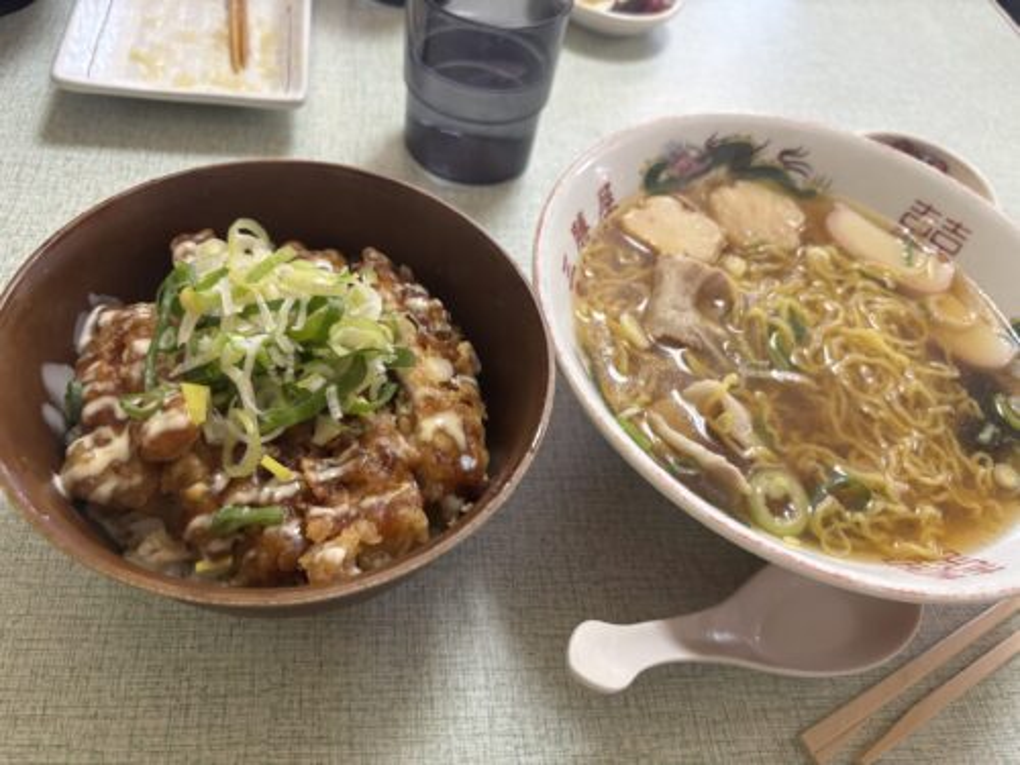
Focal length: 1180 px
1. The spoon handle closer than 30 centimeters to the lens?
No.
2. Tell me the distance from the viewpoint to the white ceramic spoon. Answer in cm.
Approx. 43.1 centimeters.
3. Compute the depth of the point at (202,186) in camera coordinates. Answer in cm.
Approx. 45.1 centimeters.
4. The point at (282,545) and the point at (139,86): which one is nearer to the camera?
The point at (282,545).
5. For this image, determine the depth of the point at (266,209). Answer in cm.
Approx. 47.0 centimeters.
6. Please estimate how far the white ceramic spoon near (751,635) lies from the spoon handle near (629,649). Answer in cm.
Approx. 5.4 centimeters.
